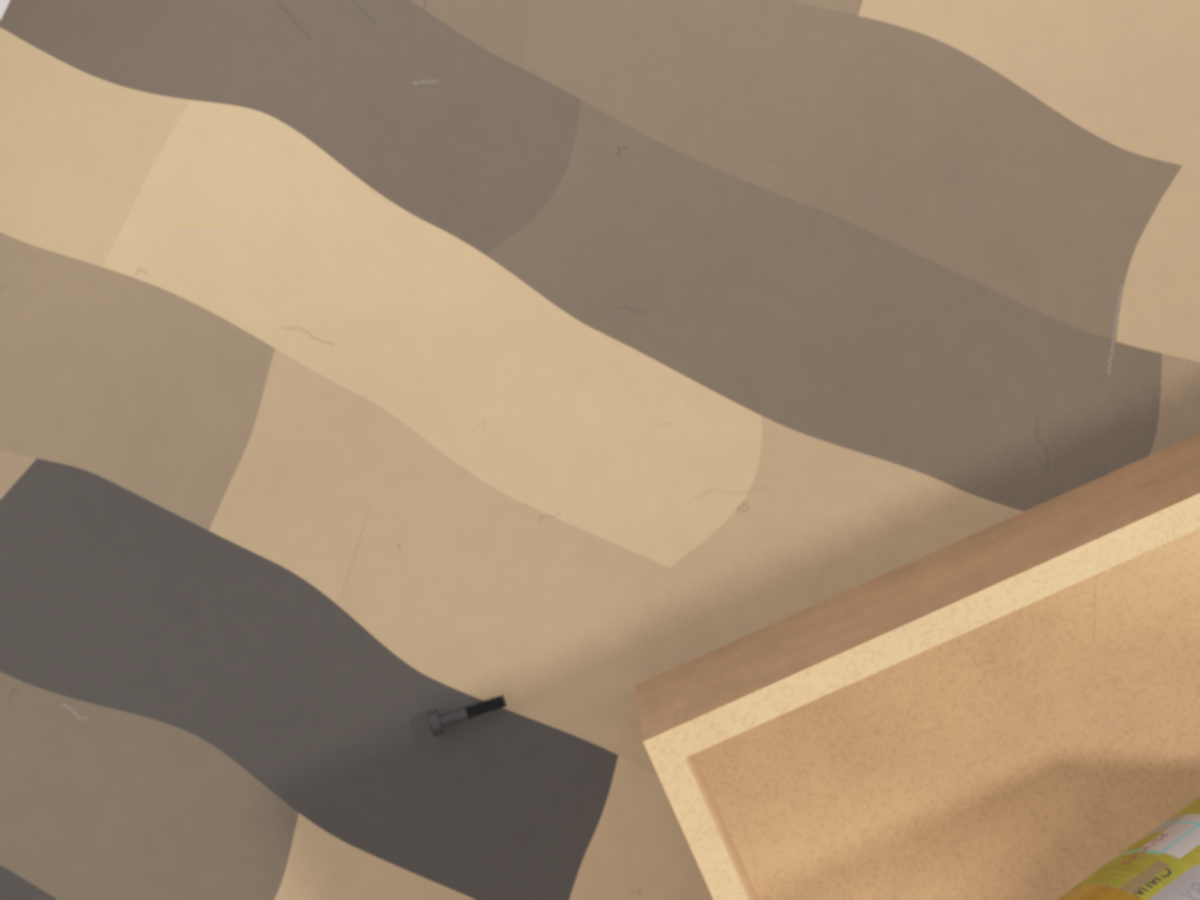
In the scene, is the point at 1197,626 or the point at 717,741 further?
the point at 1197,626

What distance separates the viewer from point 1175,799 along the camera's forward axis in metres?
0.636

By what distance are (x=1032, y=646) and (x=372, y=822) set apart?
0.642 feet

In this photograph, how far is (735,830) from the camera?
636 mm

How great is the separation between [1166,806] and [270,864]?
257mm

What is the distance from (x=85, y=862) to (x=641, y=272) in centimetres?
23.3

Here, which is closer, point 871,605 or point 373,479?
point 871,605

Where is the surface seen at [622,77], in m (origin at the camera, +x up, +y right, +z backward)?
(0.107, 0.006, -0.638)

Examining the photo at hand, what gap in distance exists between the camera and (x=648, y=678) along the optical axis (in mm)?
639

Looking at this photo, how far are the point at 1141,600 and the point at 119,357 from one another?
0.986 ft

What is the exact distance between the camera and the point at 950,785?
0.636 meters

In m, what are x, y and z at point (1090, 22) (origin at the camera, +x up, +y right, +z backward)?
(0.123, 0.141, -0.638)

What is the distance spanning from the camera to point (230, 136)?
63.8 cm

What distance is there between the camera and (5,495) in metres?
0.639

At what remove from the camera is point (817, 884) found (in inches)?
25.03

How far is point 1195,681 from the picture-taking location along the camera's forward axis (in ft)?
2.085

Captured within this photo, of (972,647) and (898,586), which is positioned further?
(972,647)
